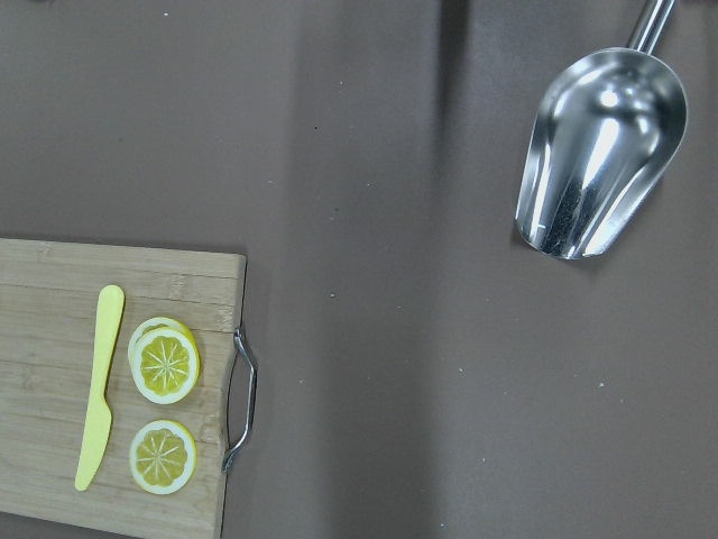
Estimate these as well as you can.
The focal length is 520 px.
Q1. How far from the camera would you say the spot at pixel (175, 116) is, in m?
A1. Approx. 0.469 meters

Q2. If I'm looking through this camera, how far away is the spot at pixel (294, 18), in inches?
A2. Approx. 18.0 inches

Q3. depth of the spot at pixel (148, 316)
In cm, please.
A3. Approx. 44.3 centimeters

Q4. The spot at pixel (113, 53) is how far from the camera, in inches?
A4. Approx. 19.1 inches

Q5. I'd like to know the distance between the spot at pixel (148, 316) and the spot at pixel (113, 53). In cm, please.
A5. Approx. 25.1 centimeters

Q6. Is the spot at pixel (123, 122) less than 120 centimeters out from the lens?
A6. Yep

